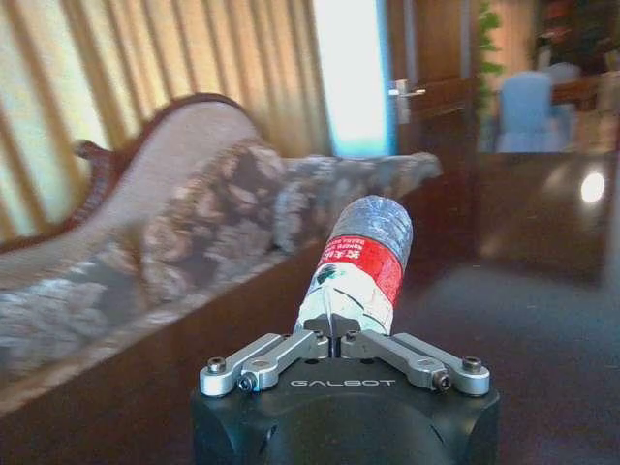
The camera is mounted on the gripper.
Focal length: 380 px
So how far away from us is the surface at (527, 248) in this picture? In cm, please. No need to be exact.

45 centimeters

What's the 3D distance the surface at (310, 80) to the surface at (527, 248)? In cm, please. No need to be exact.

273 centimeters

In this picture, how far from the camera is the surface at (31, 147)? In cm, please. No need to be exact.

167 centimeters

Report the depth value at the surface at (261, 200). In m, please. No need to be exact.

1.57 meters

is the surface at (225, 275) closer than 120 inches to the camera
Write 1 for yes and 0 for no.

1

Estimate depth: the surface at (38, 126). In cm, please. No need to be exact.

167 centimeters

